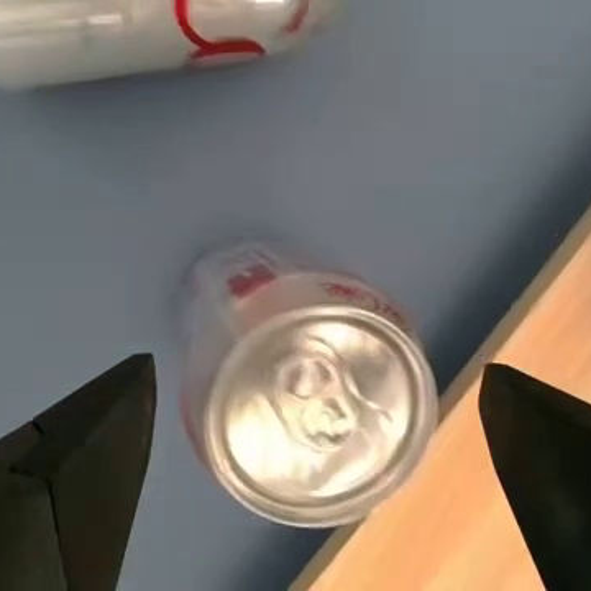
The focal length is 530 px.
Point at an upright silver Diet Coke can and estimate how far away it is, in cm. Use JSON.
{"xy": [309, 409], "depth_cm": 12.6}
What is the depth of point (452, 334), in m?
0.271
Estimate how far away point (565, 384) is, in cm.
23.5
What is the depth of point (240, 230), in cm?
23.7
